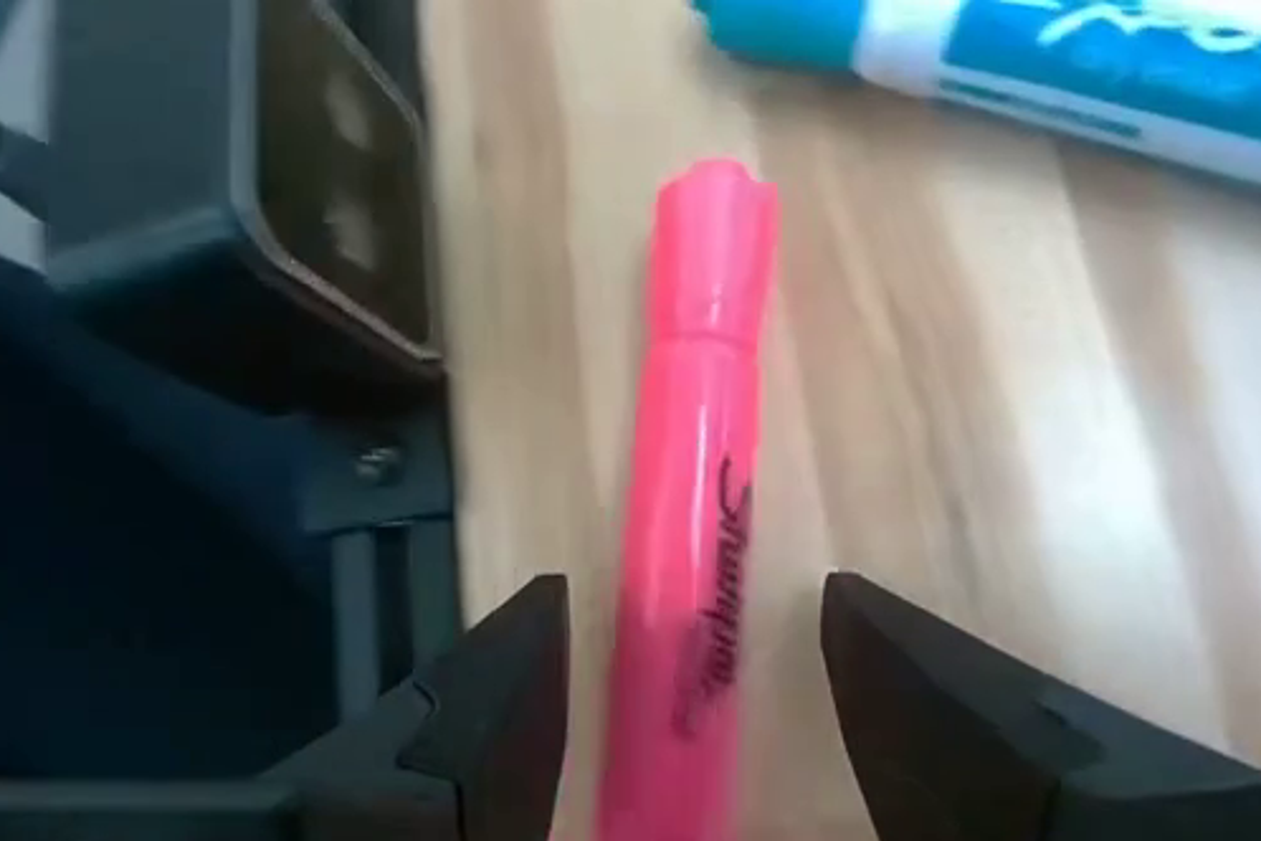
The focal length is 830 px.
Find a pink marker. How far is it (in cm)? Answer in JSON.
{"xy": [690, 530], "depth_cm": 10.7}
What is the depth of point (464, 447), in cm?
12.5
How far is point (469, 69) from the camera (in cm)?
14.0
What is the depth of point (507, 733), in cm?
7.1
